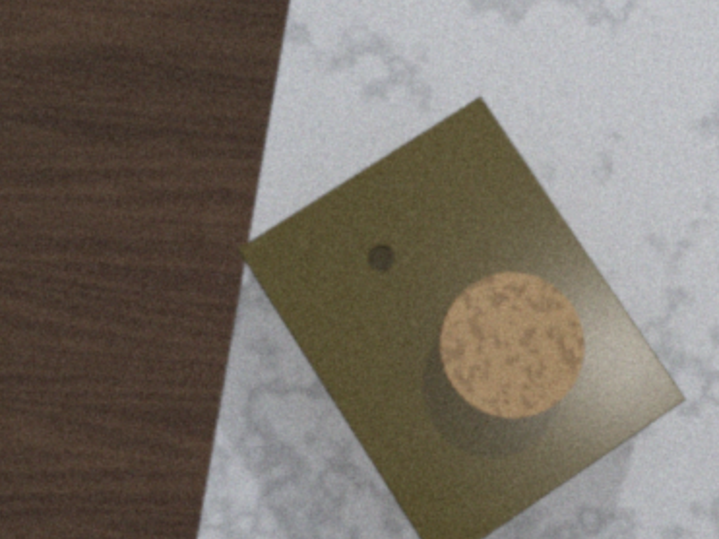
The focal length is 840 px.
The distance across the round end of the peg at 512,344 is 0.031 meters.
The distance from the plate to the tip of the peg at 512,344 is 0.008 meters.
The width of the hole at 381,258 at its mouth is 0.006 meters.
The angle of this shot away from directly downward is 6 deg.
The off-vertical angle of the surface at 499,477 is 90 deg.
